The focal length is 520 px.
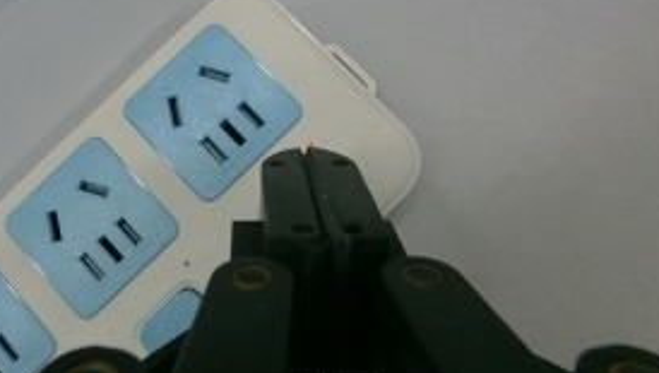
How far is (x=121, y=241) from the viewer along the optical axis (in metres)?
0.13

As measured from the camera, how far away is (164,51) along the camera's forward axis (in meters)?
0.13

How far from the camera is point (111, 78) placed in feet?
0.52

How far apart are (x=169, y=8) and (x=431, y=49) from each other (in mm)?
85

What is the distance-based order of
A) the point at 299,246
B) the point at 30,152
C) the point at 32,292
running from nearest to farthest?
1. the point at 299,246
2. the point at 32,292
3. the point at 30,152

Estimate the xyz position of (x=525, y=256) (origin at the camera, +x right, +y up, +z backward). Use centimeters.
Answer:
(5.7, -2.0, -16.3)

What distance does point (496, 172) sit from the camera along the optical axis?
6.46 inches

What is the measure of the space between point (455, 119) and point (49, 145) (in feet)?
0.42

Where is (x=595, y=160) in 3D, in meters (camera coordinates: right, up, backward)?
(0.078, 0.008, -0.166)

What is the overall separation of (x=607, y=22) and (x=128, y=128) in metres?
0.15

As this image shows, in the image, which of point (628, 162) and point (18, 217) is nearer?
point (18, 217)

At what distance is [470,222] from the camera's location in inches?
6.41

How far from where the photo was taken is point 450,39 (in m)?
0.17

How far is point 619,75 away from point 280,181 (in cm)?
12.6

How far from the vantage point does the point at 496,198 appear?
0.16m

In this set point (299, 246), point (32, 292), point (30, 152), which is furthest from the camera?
point (30, 152)

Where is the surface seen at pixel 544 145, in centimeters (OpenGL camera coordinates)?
(6.4, 1.3, -16.6)

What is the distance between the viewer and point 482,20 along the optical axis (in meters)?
0.17

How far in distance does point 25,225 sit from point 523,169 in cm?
14.1

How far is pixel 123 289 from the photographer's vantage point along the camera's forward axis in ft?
0.41

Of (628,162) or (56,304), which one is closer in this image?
(56,304)

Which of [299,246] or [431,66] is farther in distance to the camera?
[431,66]
